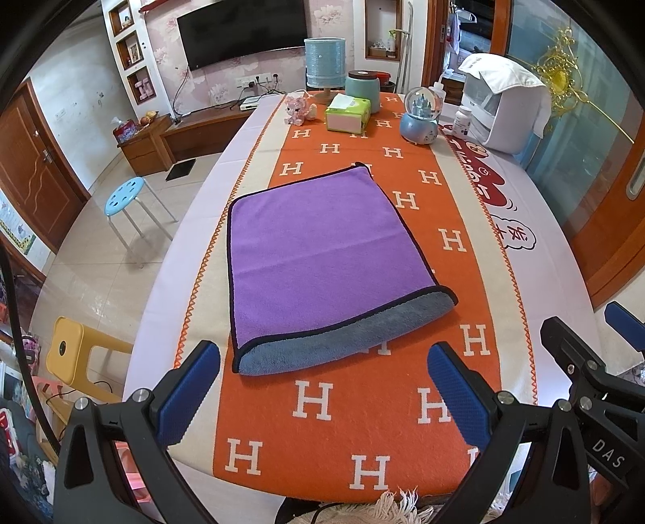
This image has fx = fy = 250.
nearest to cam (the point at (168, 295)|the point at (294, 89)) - the point at (168, 295)
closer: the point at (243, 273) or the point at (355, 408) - the point at (355, 408)
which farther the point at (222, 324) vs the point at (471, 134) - the point at (471, 134)
